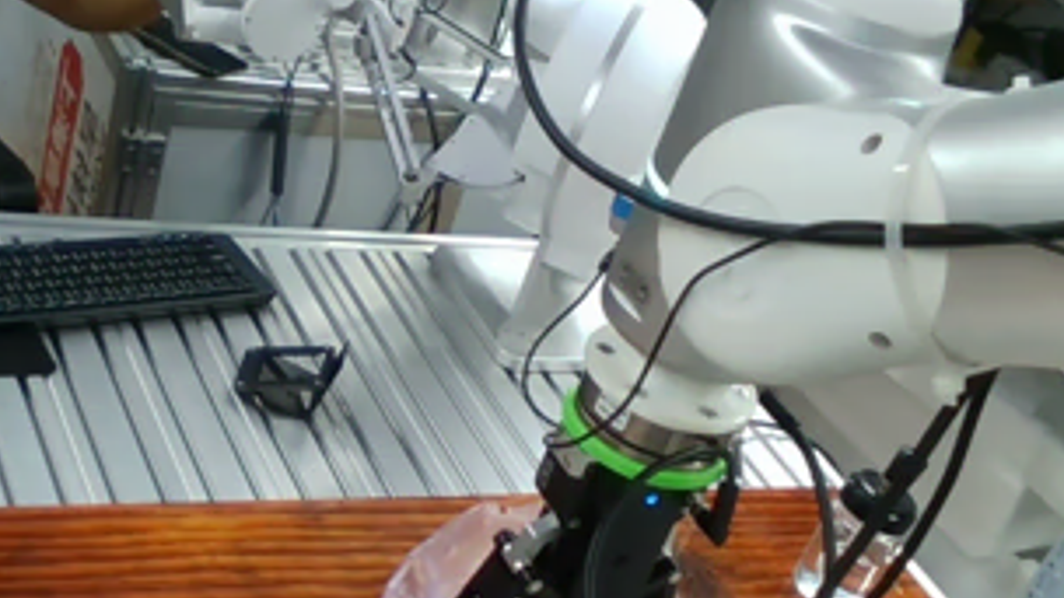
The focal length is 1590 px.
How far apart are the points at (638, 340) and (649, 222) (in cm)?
5.6
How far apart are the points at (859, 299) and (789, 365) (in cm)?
4.1
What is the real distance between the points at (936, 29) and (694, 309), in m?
0.162
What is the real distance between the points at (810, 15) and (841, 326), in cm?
17.1
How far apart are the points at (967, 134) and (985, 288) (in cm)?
4.9
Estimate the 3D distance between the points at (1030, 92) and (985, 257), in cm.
5.6
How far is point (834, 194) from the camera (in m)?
0.520
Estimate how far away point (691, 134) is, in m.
0.701
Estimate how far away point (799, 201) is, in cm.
52.9
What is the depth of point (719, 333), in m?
0.566
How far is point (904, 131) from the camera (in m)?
0.510
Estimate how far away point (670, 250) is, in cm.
57.8
